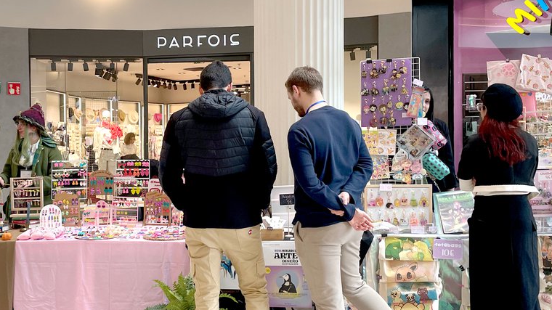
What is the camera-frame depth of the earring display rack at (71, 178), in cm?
470.7
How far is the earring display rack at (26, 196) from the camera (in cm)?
471.9
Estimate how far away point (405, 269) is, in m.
3.834
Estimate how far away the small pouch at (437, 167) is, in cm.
421.9
